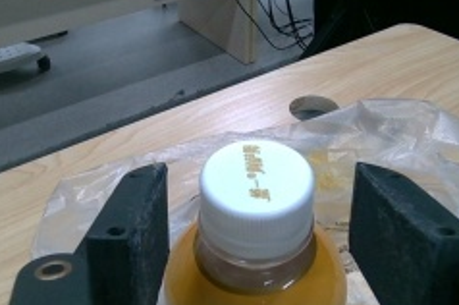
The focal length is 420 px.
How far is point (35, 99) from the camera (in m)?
1.57
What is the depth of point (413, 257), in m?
0.08
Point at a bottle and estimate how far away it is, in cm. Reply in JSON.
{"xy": [253, 273], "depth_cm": 11.1}
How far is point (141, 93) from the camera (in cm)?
157.0
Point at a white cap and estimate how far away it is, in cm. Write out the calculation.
Pixel: (257, 182)
Edge pixels: (201, 200), (311, 200)
Span in the image = 311 − 201 = 110 px
Physical span ≈ 2.7 cm
Depth = focal length × physical span ÷ span in the image = 420 × 2.7 ÷ 110 = 10.3 cm
